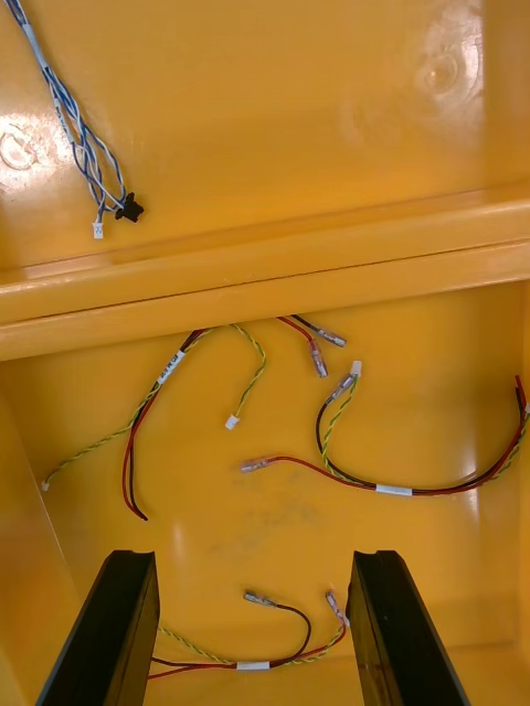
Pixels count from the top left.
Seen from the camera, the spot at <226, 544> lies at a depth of 0.28 m.
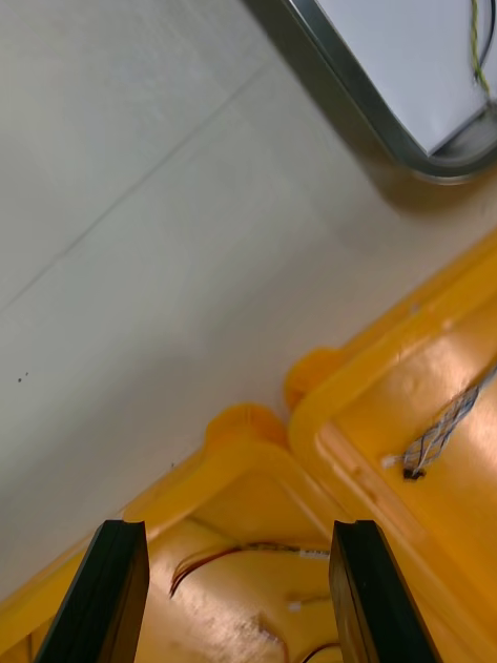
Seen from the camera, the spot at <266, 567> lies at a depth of 0.29 m.
